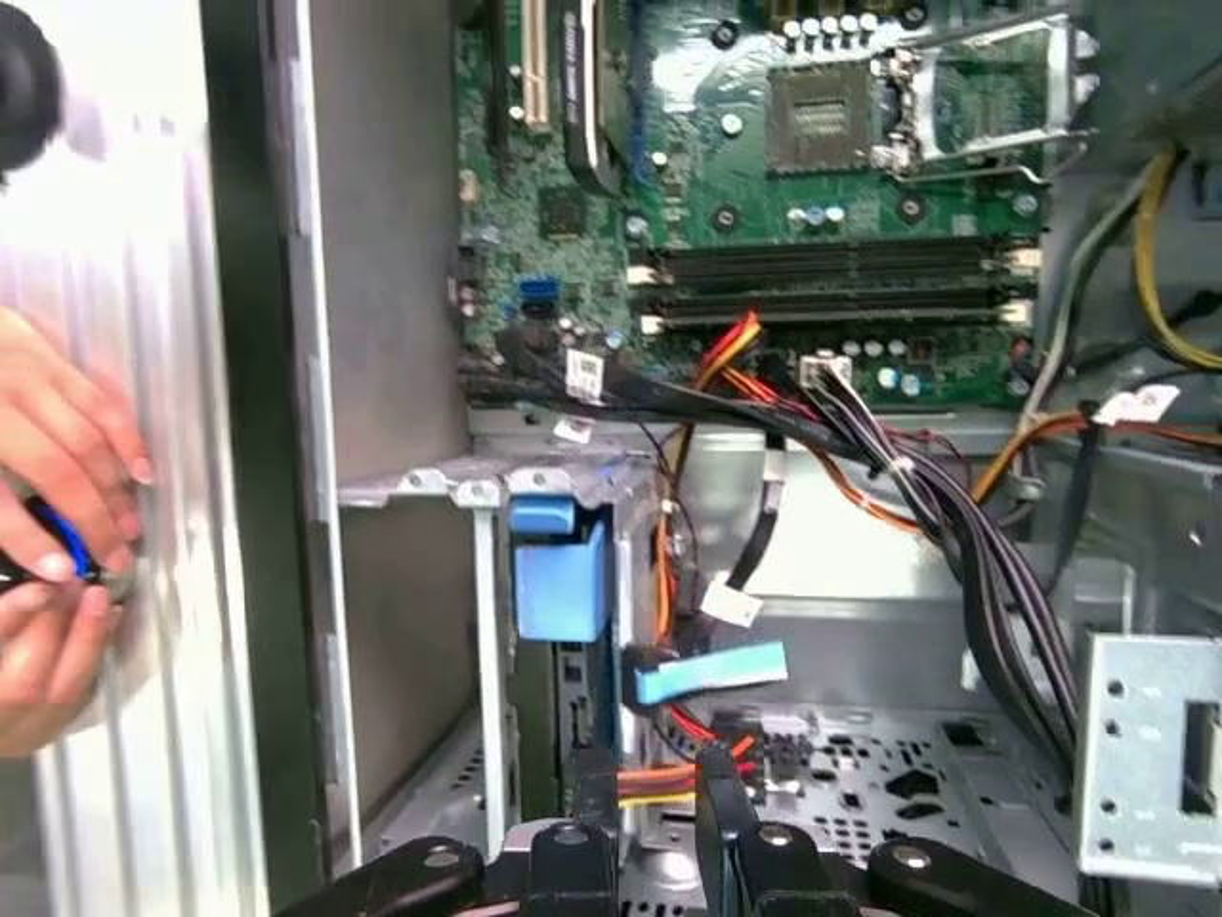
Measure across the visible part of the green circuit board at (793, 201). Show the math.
True size ≈ 24.3 cm
Endpoints: (461, 167), (1040, 227)
Size in pixels = sqrt((1040 - 461)^2 + (227 - 167)^2) = 582 px
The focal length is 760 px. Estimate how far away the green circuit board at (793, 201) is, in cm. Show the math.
Depth = focal length * true size / size in pixels = 760 * 24.3 / 582 = 31.7 cm
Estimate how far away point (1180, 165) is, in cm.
27.7
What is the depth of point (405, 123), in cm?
29.3
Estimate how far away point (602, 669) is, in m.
0.218
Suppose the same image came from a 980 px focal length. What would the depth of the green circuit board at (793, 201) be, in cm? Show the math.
Depth = focal length * true size / size in pixels = 980 * 24.3 / 582 = 40.9 cm
